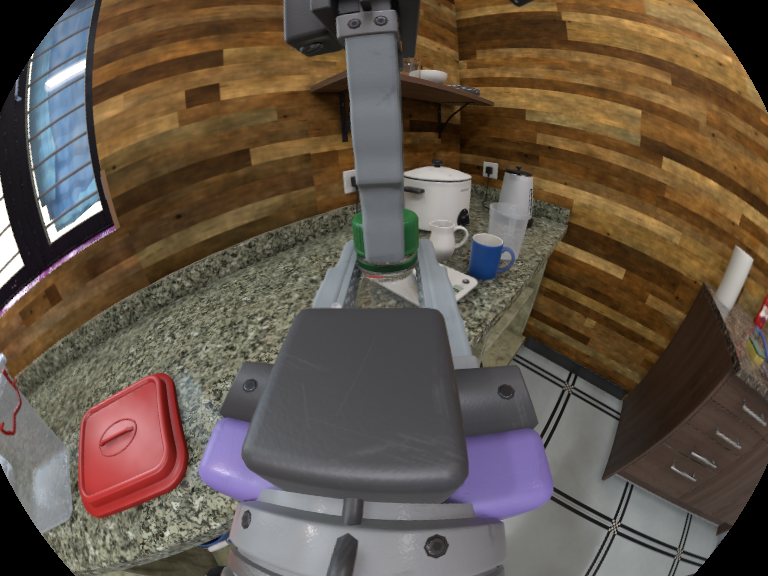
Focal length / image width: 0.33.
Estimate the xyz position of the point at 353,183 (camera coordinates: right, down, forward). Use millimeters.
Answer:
(-110, -376, 860)

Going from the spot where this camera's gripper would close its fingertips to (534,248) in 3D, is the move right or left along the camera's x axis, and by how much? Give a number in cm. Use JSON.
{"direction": "right", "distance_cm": 50.5}

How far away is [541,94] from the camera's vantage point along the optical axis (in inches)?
29.93

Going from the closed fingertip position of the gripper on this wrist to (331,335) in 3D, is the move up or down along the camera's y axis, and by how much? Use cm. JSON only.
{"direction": "down", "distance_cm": 3.3}

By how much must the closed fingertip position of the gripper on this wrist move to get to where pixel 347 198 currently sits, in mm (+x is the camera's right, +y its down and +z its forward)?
(-140, -309, 737)

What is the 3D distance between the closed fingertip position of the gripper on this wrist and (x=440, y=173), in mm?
710

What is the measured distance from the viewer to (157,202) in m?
0.462

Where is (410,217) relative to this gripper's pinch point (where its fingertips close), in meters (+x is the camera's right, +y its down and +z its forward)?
(0.010, -0.011, -0.040)

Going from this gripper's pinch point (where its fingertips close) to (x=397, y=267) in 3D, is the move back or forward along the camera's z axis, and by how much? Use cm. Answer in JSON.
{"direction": "back", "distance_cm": 3.6}

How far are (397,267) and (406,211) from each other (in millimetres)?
33

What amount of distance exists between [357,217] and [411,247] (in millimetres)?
33

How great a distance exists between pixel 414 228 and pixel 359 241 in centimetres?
2.9

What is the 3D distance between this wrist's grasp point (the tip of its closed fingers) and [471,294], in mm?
436

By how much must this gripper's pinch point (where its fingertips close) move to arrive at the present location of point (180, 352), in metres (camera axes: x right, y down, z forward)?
(-0.447, 0.165, 0.251)

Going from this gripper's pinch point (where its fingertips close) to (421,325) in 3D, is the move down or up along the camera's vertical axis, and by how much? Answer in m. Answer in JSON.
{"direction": "down", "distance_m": 0.032}

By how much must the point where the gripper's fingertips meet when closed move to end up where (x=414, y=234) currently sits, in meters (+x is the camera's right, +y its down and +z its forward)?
(0.012, -0.003, -0.038)

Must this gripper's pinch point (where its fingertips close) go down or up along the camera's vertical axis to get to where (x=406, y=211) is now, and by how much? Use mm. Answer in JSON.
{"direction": "up", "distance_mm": 18}

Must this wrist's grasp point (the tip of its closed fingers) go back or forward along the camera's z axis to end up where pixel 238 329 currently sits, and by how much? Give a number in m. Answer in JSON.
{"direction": "forward", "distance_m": 0.317}

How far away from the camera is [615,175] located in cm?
68.8

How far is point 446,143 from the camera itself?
1143 mm
